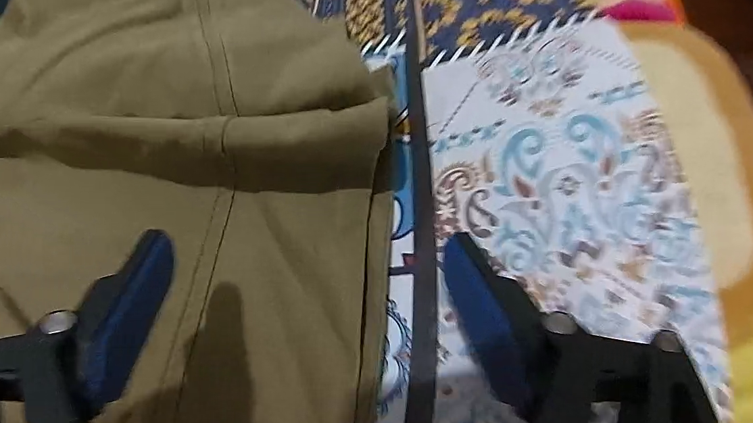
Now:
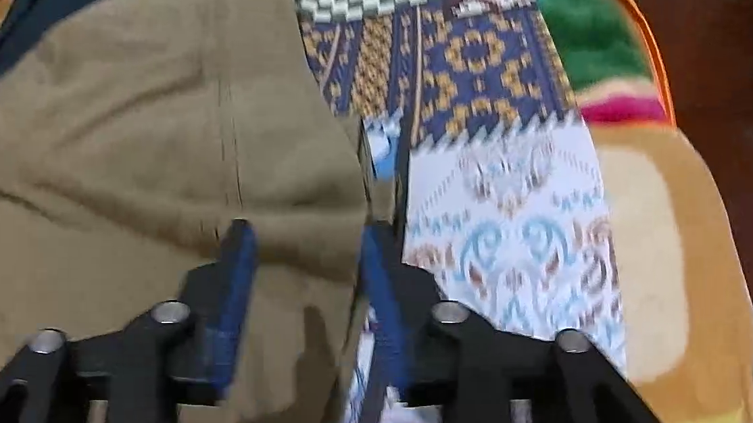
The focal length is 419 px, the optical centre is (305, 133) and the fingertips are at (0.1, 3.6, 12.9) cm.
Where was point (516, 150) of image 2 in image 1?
[539, 51]
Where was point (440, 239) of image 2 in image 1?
[472, 150]
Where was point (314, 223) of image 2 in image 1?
[326, 123]
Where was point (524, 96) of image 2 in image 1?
[535, 4]
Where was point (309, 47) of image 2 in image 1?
out of view
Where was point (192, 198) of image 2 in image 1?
[185, 119]
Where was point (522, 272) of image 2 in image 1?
[575, 175]
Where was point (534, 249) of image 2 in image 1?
[583, 148]
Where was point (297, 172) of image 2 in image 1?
[298, 79]
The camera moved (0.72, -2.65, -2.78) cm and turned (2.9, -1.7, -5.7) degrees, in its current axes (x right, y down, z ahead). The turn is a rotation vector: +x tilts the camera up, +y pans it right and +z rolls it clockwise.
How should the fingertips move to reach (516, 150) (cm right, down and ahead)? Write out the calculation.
Same point in image 1: (539, 51)
Lens distortion: too large to triangulate
Depth by eye ≈ 18.9 cm
Right of the camera ≈ 10.4 cm
Down from the camera ≈ 0.9 cm
Offset = (right, down, depth) - fingertips = (10.4, 0.9, 18.9) - (0.1, 3.6, 12.9) = (10.3, -2.7, 6.0) cm
Between the fingers? no
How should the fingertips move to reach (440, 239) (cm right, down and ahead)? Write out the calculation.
Same point in image 1: (472, 150)
Lens distortion: too large to triangulate
Depth by eye ≈ 18.2 cm
Right of the camera ≈ 6.2 cm
Down from the camera ≈ 4.9 cm
Offset = (right, down, depth) - fingertips = (6.2, 4.9, 18.2) - (0.1, 3.6, 12.9) = (6.1, 1.3, 5.3) cm
Between the fingers? no
